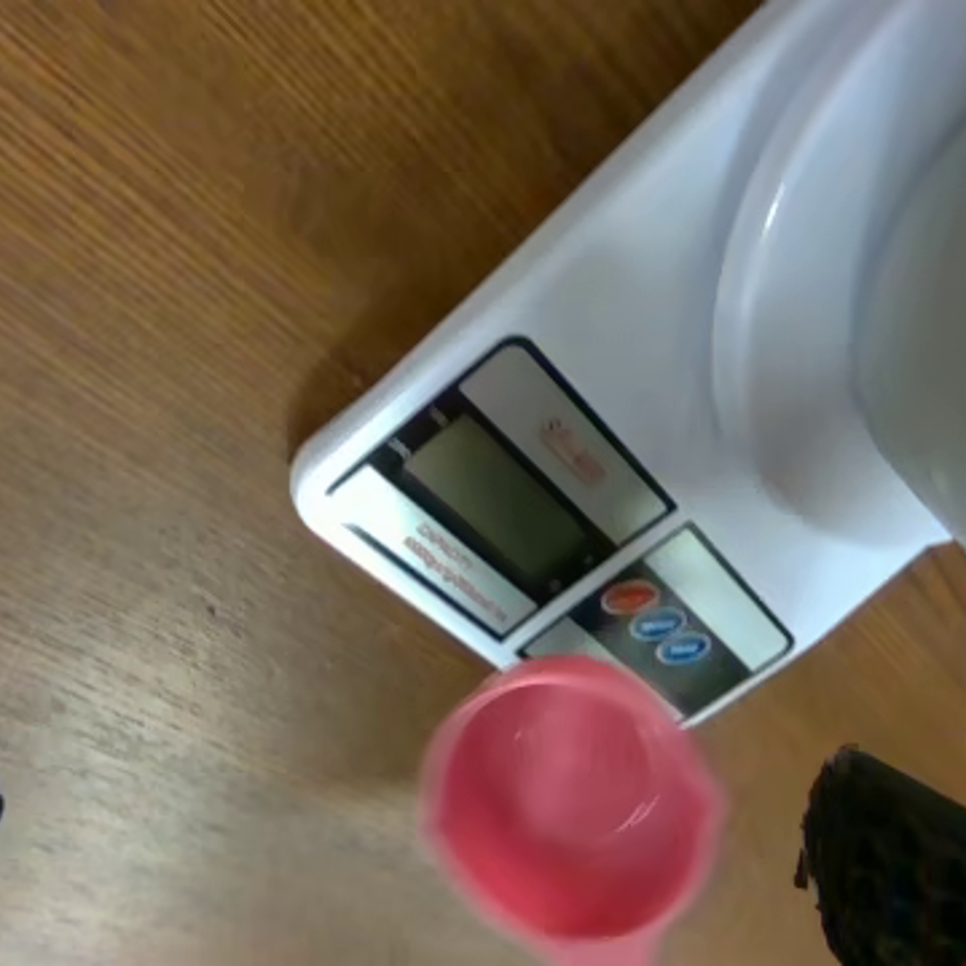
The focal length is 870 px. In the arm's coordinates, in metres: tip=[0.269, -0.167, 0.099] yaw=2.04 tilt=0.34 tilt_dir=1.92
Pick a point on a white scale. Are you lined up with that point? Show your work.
White scale: pixel (605, 478)
Where the gripper would land: (244, 407)
Error right in the image ≈ 0.077 m
Error up in the image ≈ -0.018 m
Image right, in the arm's axes = (cos(yaw), sin(yaw)) = (cos(2.04), sin(2.04)) = (-0.452, 0.892)
Image up, in the arm's axes = (-sin(yaw), cos(yaw)) = (-0.892, -0.452)
Move = error right × image right + error up × image up = 0.077 × (-0.452, 0.892) + (-0.018) × (-0.892, -0.452) = (-0.019, 0.077) m
New position = tip + move = (0.269, -0.167) + (-0.019, 0.077) = (0.250, -0.090) m
Length of the move = √((-0.019)² + 0.077²) = 0.079 m
Lined up (within 0.02 m)? 0.079 ≥ 0.02, so no
